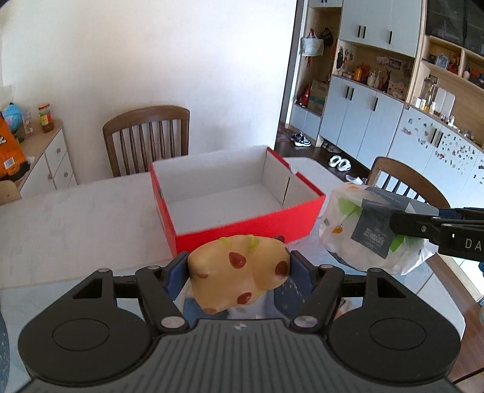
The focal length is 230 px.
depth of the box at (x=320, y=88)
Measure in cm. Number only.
240.9
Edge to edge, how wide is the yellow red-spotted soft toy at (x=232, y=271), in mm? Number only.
44
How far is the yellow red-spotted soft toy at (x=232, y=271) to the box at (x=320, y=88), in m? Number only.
2.872
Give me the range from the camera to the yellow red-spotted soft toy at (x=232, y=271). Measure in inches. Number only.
4.9
